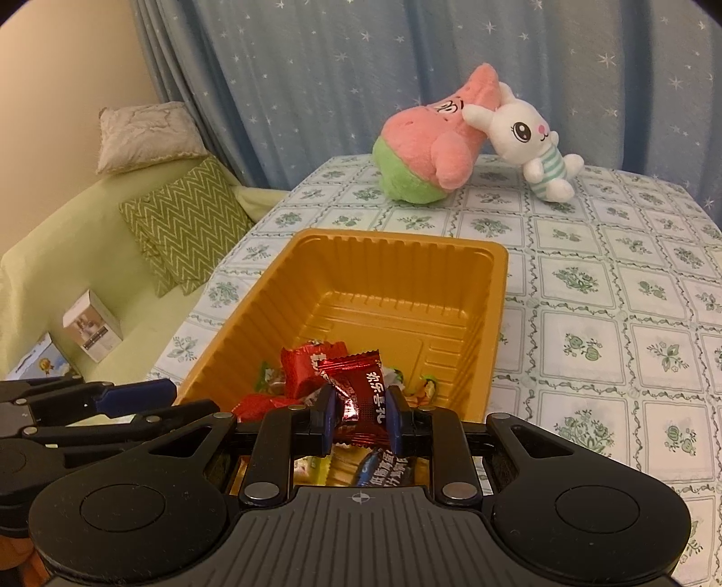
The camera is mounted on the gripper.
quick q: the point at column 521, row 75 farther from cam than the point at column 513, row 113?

yep

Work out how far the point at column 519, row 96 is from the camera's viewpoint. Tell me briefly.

0.556 m, roughly.

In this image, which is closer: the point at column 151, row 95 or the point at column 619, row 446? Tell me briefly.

It's the point at column 619, row 446.

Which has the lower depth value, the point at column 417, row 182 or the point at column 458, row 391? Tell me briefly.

The nearer one is the point at column 458, row 391.

